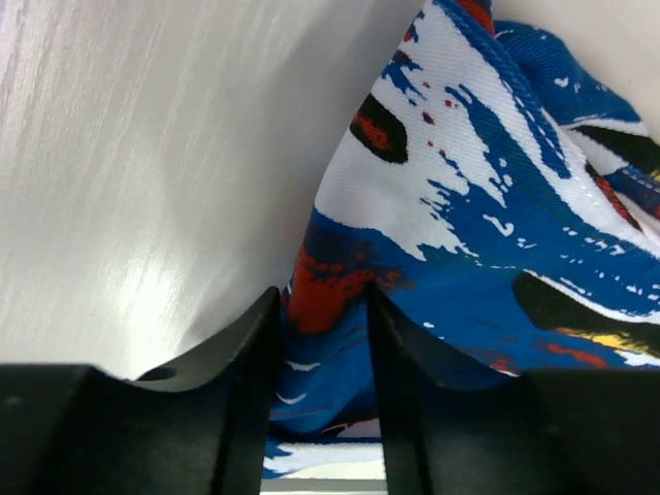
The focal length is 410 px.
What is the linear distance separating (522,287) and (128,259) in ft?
0.488

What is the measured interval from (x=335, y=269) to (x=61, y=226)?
90 millimetres

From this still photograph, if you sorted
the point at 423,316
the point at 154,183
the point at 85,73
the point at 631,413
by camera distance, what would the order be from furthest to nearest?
1. the point at 423,316
2. the point at 154,183
3. the point at 85,73
4. the point at 631,413

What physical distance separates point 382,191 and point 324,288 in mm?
35

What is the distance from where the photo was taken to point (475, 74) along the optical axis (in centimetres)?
10.5

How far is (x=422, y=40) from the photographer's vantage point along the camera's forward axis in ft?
0.338

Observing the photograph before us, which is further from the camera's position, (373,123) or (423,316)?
(423,316)

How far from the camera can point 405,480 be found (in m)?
0.075

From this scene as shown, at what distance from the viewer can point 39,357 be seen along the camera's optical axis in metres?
0.161

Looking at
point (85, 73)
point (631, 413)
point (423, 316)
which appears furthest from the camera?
point (423, 316)

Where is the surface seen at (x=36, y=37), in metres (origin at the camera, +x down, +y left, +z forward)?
(-0.053, 0.074, 0.100)

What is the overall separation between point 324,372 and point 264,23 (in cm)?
11.3

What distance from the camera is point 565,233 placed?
0.457 feet

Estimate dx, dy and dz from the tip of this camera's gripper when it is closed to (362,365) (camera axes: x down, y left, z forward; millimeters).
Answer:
(28, -16, 12)

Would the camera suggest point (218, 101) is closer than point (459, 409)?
No

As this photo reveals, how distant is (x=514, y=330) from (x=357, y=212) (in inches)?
3.82

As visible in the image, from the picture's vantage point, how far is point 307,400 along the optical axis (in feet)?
0.486

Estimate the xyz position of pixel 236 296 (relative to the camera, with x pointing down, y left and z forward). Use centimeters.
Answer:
(1.9, 3.9, 16.6)

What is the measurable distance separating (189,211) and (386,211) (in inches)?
2.63

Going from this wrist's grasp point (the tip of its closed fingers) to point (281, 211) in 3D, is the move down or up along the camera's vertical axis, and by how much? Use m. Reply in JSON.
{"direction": "up", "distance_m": 0.032}

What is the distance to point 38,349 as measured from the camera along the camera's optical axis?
6.23 inches

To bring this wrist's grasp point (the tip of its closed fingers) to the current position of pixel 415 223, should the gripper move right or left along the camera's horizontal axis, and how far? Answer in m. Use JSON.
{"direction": "right", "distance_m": 0.030}

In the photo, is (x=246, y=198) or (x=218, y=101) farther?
(x=246, y=198)

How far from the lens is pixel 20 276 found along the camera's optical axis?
5.41 inches

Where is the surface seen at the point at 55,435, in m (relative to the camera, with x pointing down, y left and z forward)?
(0.014, 0.021, 0.031)

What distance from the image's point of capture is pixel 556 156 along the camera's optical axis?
4.71 inches

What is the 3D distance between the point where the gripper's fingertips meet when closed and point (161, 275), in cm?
6.1
